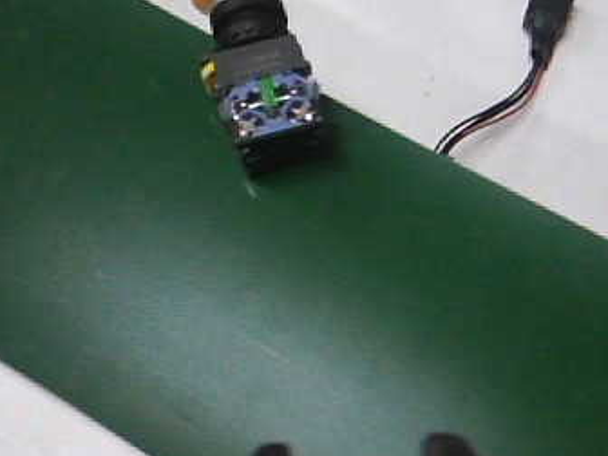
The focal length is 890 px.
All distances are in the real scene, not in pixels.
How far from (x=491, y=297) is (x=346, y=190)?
2.57 inches

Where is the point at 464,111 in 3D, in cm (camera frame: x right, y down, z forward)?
(7.3, -5.3, 40.6)

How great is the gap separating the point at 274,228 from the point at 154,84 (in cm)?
7.6

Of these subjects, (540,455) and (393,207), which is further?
(393,207)

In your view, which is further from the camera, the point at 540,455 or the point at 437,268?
the point at 437,268

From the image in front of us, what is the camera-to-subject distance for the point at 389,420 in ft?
0.969

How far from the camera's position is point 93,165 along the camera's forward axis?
339 millimetres

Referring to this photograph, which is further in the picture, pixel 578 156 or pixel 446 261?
pixel 578 156

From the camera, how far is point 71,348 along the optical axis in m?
0.314

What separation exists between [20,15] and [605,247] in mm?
241

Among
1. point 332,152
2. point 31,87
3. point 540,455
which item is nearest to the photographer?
point 540,455

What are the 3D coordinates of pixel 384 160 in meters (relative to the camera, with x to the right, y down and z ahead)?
(0.030, -0.025, 0.328)

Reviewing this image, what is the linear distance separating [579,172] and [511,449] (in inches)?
5.95

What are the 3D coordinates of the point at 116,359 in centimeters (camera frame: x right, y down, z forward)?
(-6.5, 4.6, 31.2)

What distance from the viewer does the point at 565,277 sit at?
30.6 centimetres

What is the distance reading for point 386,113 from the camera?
0.409m

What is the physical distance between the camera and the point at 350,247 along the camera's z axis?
31.8cm

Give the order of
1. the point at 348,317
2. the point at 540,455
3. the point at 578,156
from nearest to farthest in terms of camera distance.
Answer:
the point at 540,455, the point at 348,317, the point at 578,156

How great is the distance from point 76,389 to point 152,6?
0.153 m

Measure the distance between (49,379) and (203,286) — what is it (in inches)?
2.38

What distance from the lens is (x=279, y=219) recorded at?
324 mm

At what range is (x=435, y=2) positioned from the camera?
16.89 inches

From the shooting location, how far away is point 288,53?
0.320 meters
